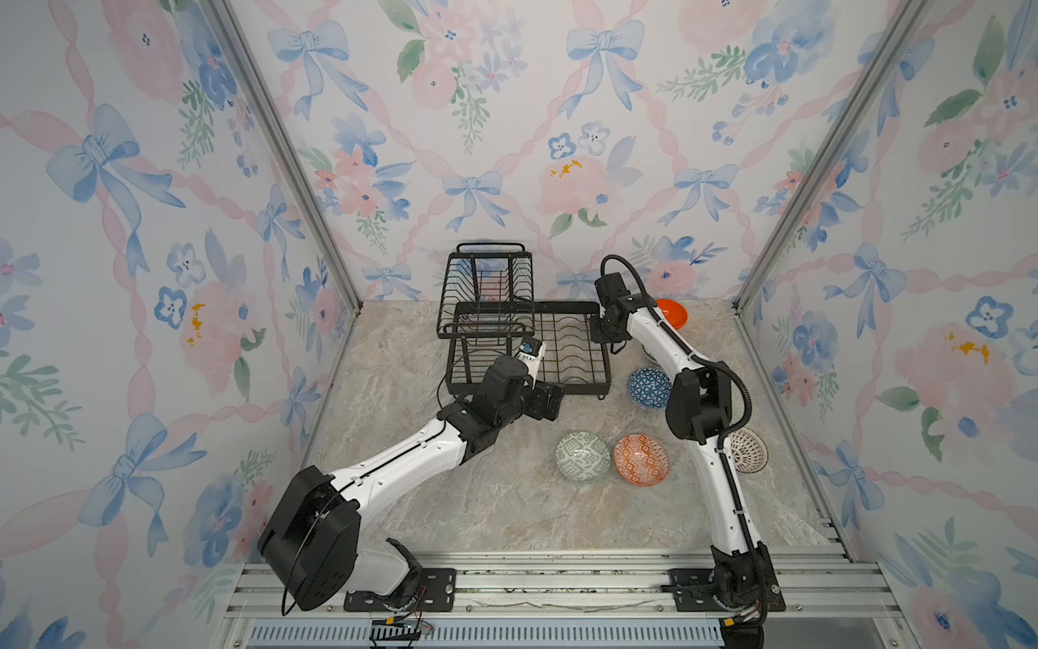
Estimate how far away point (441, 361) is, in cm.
108.9
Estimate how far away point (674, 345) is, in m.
0.709
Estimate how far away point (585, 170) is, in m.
0.946
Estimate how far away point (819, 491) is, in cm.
92.4
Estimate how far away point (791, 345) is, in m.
1.035
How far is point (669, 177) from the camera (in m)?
0.959
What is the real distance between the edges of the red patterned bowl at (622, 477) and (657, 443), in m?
0.108
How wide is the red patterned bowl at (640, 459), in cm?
12.1
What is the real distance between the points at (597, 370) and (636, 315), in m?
0.301
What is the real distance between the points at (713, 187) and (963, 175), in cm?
43.1
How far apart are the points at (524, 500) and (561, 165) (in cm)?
75.8
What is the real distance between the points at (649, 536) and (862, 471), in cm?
45.0
